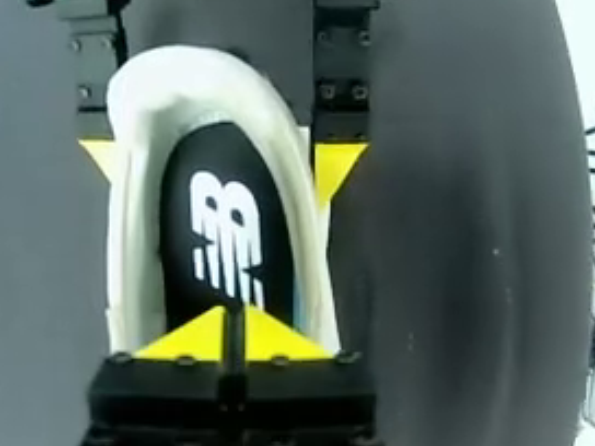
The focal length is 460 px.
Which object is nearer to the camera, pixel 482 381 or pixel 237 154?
pixel 237 154

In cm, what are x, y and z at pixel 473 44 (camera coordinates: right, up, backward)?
(10.2, 9.5, -23.3)

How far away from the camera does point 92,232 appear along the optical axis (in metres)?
0.229

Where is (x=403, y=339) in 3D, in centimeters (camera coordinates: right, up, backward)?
(5.5, -6.1, -22.8)

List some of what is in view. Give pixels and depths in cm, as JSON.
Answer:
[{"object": "black insole", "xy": [224, 230], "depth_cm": 18.6}]

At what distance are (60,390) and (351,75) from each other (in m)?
0.225

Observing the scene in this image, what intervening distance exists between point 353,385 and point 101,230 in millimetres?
189

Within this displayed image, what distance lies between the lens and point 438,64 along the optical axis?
232 millimetres

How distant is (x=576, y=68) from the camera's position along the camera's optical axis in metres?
1.002

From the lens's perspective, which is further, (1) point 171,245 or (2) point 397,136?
(2) point 397,136

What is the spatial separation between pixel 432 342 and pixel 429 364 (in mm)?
12

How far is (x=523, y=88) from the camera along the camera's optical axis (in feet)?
0.764

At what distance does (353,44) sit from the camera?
155 mm

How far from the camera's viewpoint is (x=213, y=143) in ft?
0.592

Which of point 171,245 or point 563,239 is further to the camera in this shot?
point 563,239

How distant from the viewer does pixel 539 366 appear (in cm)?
22.9

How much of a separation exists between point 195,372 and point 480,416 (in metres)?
0.208

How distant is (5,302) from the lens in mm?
228
